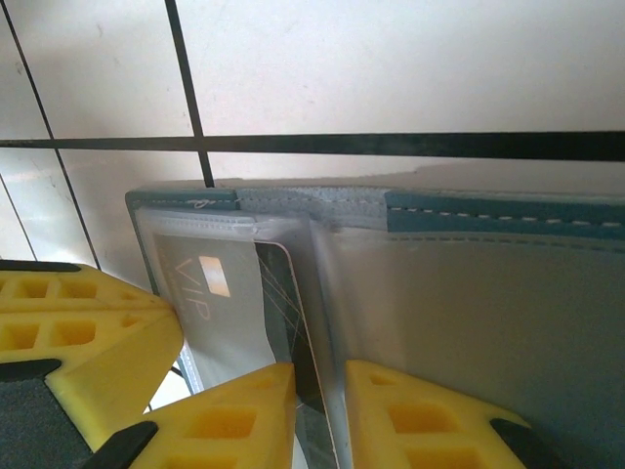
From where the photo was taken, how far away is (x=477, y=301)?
0.221ft

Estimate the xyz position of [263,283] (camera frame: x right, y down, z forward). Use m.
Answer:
(-0.011, 0.010, 0.088)

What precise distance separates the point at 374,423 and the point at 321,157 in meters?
0.050

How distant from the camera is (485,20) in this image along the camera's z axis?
0.053 metres

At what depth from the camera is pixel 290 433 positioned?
0.266 feet

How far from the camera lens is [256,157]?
0.090 m

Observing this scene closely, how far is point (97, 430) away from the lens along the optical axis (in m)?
0.097

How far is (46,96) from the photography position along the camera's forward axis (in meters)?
0.147

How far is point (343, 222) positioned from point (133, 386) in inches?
3.04

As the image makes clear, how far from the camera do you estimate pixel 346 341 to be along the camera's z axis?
87 millimetres

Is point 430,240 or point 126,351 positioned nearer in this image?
point 430,240

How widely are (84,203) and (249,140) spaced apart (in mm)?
111

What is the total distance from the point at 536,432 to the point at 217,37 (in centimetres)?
10.1

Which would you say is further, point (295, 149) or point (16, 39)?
point (16, 39)

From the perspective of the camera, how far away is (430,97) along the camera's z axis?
61 mm

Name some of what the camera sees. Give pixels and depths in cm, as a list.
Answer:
- dark strip (281,294): 8.5 cm

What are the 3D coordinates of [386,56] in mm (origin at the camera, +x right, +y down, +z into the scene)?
(12, -30, 63)

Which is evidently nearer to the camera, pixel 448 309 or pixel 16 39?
pixel 448 309
